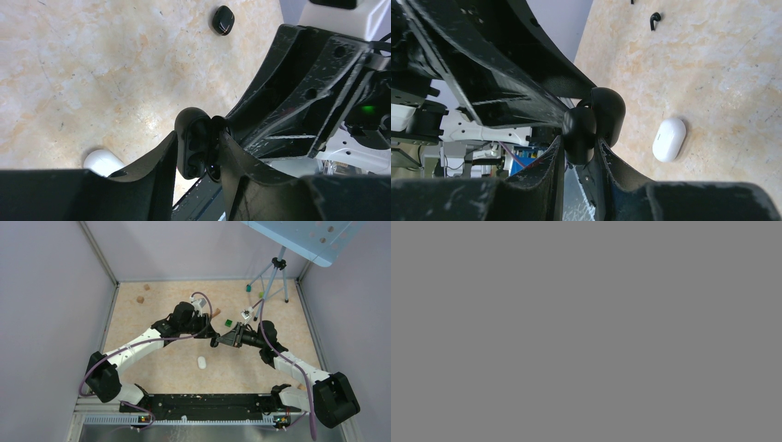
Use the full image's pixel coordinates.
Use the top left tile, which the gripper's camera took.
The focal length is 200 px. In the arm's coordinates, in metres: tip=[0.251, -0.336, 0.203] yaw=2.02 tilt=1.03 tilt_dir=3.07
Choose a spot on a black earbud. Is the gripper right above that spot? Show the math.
Black earbud: at (223, 20)
Going straight down, the gripper lands at: (198, 136)
Gap right in the image ≈ 0.191 m
Gap up in the image ≈ 0.188 m
Image right, in the arm's axes = (cos(yaw), sin(yaw)) = (cos(2.02), sin(2.02)) = (-0.434, 0.901)
Image up, in the arm's axes = (-sin(yaw), cos(yaw)) = (-0.901, -0.434)
Move = gap right · image right + gap up · image up = 0.191 · (-0.434, 0.901) + 0.188 · (-0.901, -0.434) = (-0.252, 0.090) m
New position = tip + move = (0.251, -0.336) + (-0.252, 0.090) = (-0.001, -0.246) m
Length of the move = √((-0.252)² + 0.090²) = 0.268 m
Lined up (within 0.02 m)? 0.268 ≥ 0.02, so no
